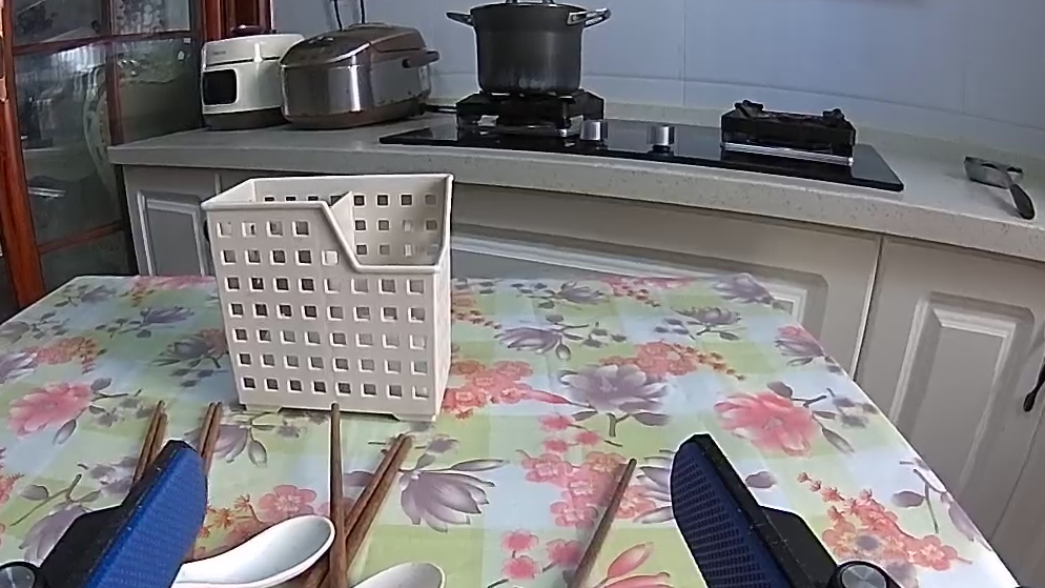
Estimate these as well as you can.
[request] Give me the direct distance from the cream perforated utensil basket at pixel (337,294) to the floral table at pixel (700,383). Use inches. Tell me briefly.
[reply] About 10.7 in, straight-line.
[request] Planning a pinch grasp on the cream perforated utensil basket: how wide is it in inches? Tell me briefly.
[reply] About 5.9 in.
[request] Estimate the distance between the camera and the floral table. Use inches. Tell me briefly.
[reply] 17.8 in, roughly.
